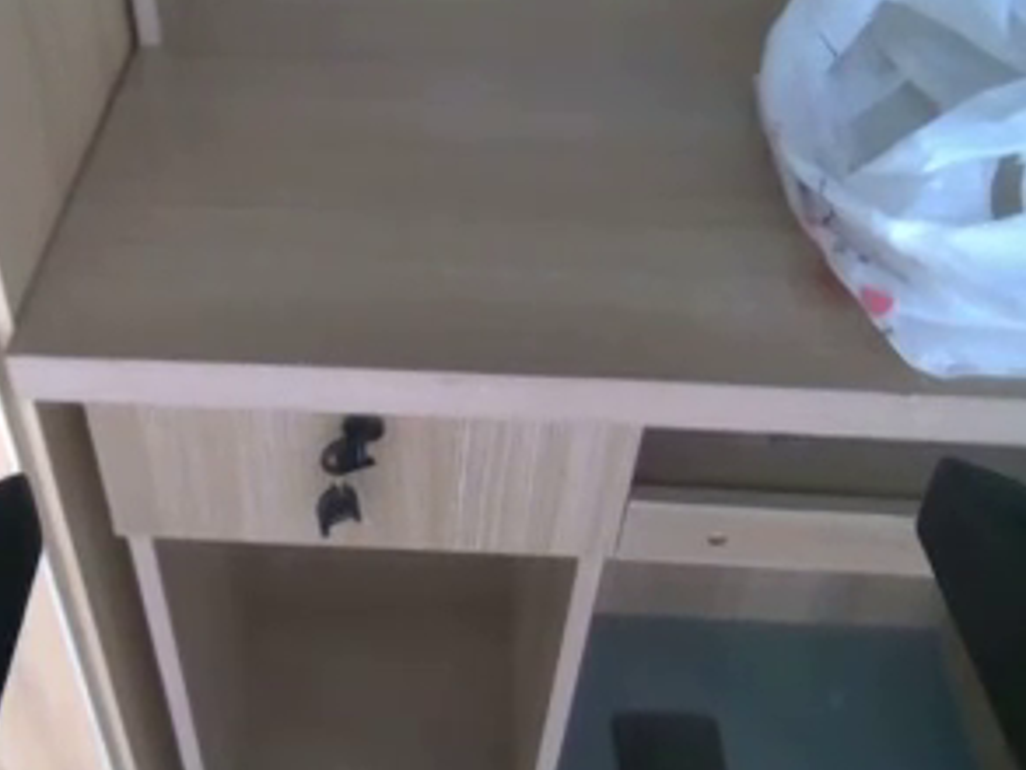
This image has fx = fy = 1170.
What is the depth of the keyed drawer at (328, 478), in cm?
61.2
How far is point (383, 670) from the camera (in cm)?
105.8
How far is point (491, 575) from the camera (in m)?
1.123
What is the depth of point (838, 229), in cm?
53.5
